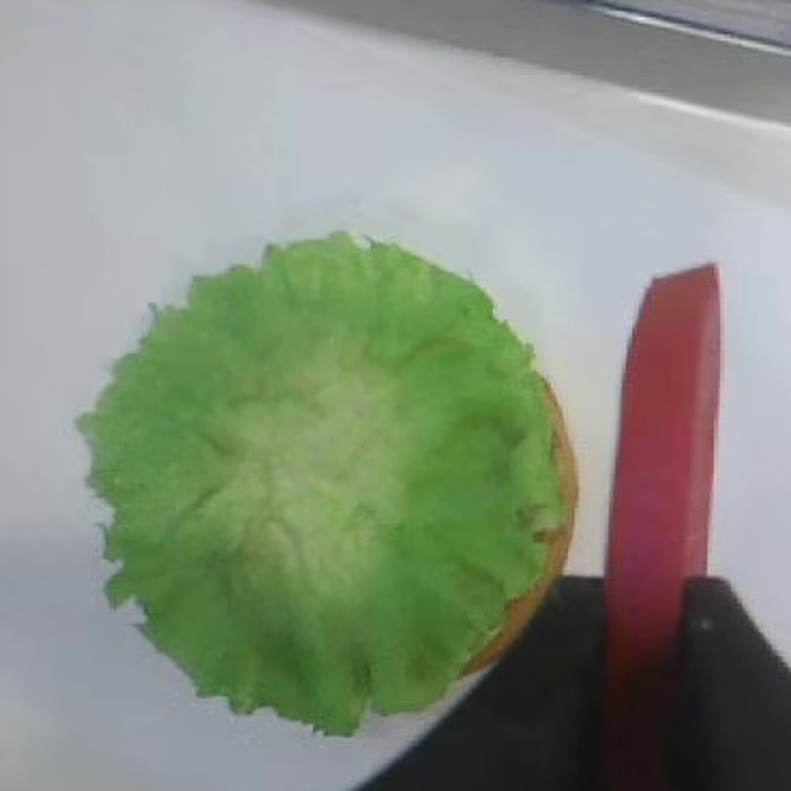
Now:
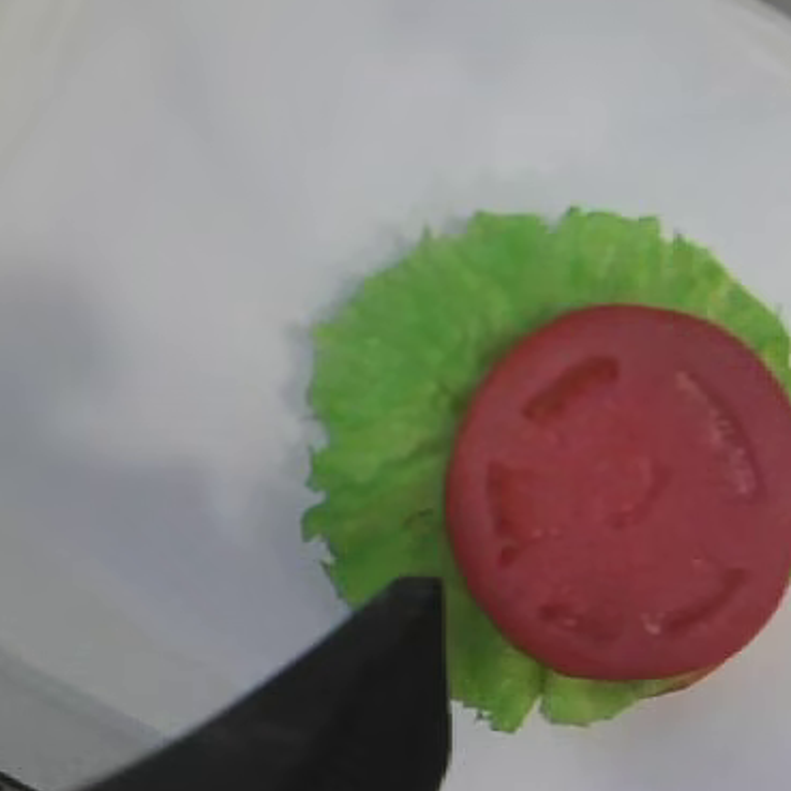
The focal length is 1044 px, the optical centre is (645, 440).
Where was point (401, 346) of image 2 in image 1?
[161, 411]
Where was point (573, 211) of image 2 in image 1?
[272, 248]
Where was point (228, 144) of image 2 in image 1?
[2, 278]
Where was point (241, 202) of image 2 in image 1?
[22, 325]
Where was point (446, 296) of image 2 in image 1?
[189, 357]
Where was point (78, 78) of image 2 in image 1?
out of view
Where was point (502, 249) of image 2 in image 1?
[226, 303]
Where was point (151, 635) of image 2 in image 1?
[25, 728]
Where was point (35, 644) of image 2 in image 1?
out of view
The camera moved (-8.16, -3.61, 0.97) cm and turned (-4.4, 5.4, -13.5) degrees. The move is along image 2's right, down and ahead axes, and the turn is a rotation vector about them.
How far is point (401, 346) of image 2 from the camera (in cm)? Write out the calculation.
Same point in image 1: (161, 411)
Lens distortion: small
Without the rotation = (161, 411) rotated by (4.4, -5.4, 13.5) degrees = (63, 196)
Shift in x = 63 - 401 = -338 px
Pixels from centre = 63 - 645 = -582 px
Depth = (focal length * move right - pixels from centre * move ahead) / shift = (1044 * (-8.16) - (-582) * 0.97) / (-338) = (-8519.04 - (-564.54)) / (-338) = -7954.5 / (-338) = 23.5 cm
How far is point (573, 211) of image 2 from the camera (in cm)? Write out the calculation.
Same point in image 1: (272, 248)
Lens distortion: small
Without the rotation = (272, 248) rotated by (4.4, -5.4, 13.5) degrees = (218, 56)
Shift in x = 218 - 573 = -355 px
Pixels from centre = 218 - 645 = -427 px
Depth = (focal length * move right - pixels from centre * move ahead) / shift = (1044 * (-8.16) - (-427) * 0.97) / (-355) = (-8519.04 - (-414.19)) / (-355) = -8104.85 / (-355) = 22.8 cm
